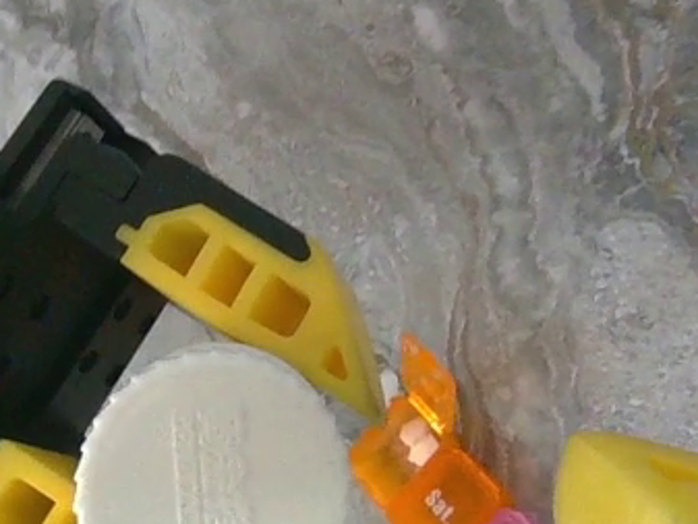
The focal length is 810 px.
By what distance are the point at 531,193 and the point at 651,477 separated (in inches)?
11.11

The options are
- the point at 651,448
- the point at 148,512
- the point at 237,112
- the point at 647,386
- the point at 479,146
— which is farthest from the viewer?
the point at 237,112

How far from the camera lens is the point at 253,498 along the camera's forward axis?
11.9 cm

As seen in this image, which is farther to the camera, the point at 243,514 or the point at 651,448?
the point at 243,514

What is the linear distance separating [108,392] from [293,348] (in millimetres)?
74

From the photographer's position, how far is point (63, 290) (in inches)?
7.33

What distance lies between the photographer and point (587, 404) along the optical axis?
327 millimetres

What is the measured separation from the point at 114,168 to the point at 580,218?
9.05 inches

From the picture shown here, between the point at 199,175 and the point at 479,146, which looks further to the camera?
the point at 479,146

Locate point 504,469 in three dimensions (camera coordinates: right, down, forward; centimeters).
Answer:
(5.9, 7.9, 33.5)

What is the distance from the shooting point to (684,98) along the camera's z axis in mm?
338

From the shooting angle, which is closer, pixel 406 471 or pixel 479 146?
pixel 406 471

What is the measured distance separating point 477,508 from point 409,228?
0.126 meters

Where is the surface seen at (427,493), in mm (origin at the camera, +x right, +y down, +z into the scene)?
(28, 87, 324)

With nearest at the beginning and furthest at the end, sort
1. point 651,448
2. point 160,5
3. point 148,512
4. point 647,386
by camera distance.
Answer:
point 651,448 → point 148,512 → point 647,386 → point 160,5

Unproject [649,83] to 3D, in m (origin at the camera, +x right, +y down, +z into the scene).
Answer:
(0.123, -0.074, 0.347)

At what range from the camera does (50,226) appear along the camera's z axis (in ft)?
0.571

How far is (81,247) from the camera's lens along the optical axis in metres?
0.186

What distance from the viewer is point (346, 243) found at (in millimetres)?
396

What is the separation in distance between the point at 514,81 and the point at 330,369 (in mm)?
245

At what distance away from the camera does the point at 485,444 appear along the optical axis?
34.1cm

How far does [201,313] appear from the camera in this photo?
0.540 ft

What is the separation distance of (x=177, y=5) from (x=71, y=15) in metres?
0.106
